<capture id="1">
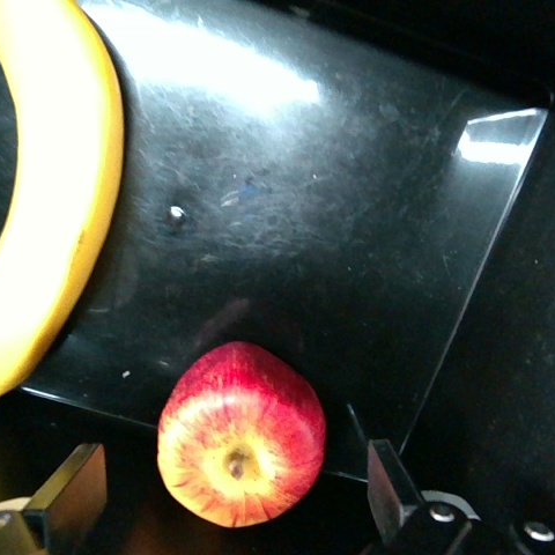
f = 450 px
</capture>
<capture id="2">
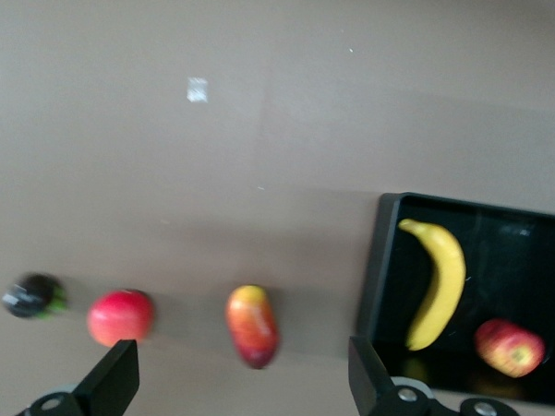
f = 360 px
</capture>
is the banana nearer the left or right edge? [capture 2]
right
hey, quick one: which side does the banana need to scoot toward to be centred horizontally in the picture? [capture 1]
right
